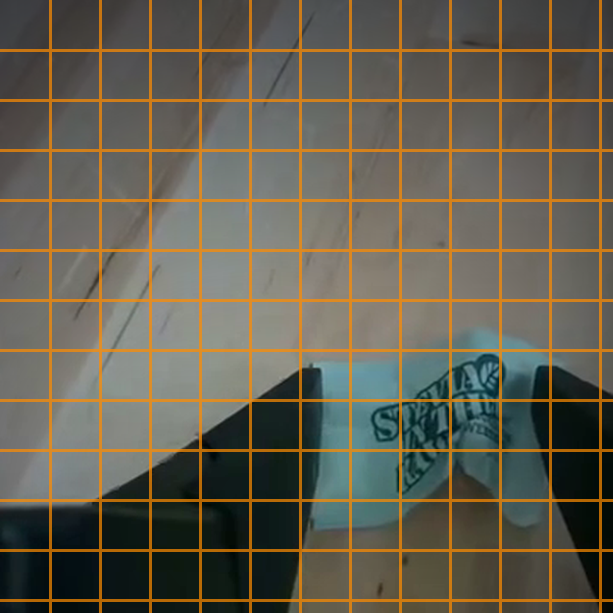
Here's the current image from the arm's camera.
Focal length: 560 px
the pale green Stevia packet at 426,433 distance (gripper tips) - 1cm.
